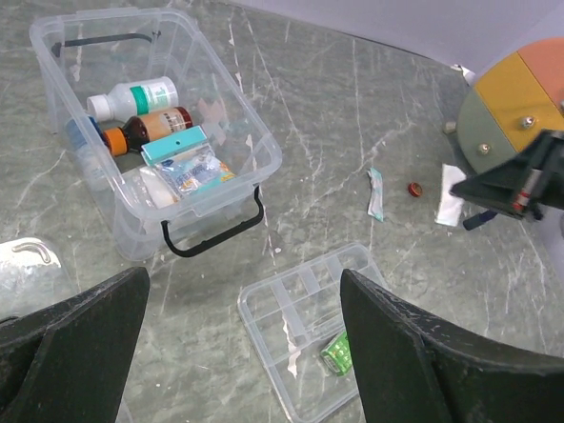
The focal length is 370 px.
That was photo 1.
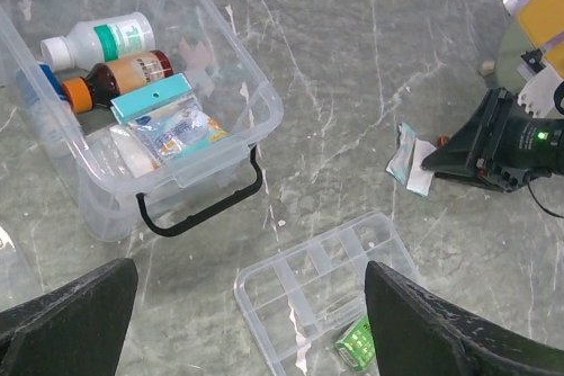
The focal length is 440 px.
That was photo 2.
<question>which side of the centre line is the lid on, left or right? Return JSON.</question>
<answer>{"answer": "left"}</answer>
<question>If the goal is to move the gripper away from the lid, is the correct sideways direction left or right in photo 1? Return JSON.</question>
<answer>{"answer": "right"}</answer>
